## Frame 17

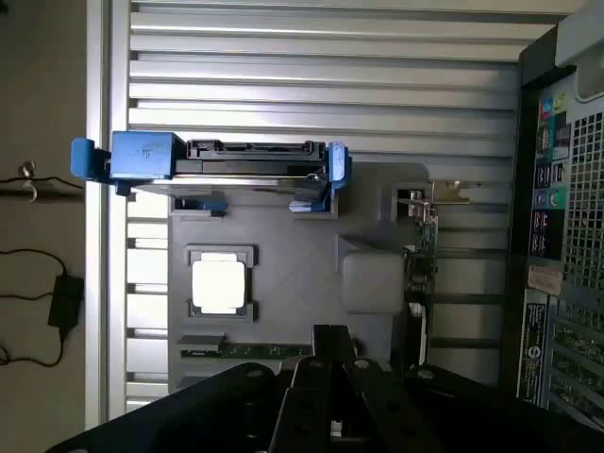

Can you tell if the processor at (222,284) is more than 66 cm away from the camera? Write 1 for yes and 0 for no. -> 0
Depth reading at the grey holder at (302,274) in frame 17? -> It's roughly 31.2 cm from the lens.
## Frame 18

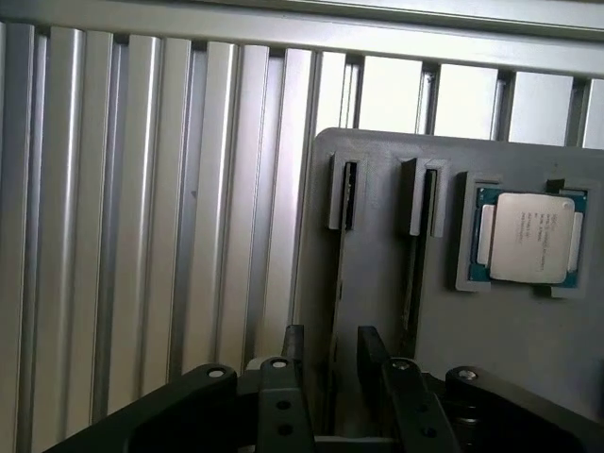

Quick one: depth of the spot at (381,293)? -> Its depth is about 18.9 cm.
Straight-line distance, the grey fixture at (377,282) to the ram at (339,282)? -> It's about 2.1 cm.
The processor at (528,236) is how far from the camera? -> 17.4 cm, roughly.
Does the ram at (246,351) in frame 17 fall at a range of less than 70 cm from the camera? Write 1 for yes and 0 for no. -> 1
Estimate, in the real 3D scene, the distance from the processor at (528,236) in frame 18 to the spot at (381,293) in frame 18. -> About 7.4 cm apart.
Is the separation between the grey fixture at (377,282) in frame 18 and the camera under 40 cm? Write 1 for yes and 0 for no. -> 1
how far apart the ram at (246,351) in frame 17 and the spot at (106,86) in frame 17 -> The distance is about 25.7 cm.
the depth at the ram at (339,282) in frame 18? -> Roughly 18.2 cm from the viewpoint.
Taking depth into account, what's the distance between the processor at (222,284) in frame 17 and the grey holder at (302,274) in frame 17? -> The distance is about 6.6 cm.
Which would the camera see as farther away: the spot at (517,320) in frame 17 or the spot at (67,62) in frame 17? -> The spot at (67,62) in frame 17, by depth.
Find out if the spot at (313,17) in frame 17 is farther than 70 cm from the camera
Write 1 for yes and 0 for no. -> 0
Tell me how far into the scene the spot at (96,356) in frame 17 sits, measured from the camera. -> It's 32.3 cm away.
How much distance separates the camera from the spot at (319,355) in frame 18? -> Estimated at 19.2 cm.
